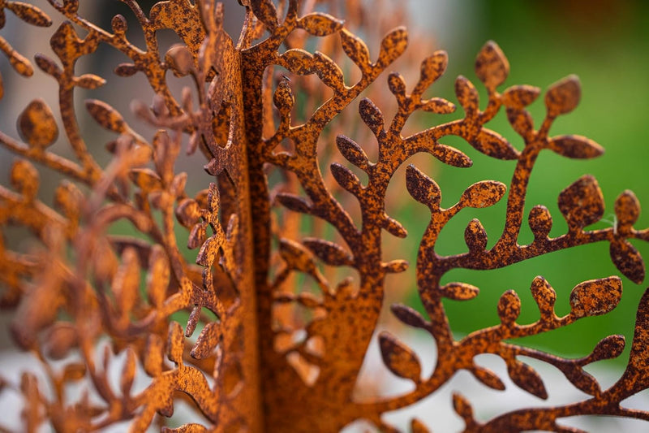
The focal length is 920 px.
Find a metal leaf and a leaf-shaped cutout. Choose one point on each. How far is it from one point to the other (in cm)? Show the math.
Metal leaf: pixel (595, 296), depth ≈ 29.2 cm
Leaf-shaped cutout: pixel (157, 275), depth ≈ 29.9 cm
Gap across the image ≈ 14.1 cm
Depth gap = 29.9 - 29.2 = 0.7 cm
Distance = √(gap across the image² + depth gap²) = √(14.1² + 0.7²) = 14.1 cm
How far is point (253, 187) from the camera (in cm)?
32.6
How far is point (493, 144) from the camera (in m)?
0.289
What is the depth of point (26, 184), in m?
0.394
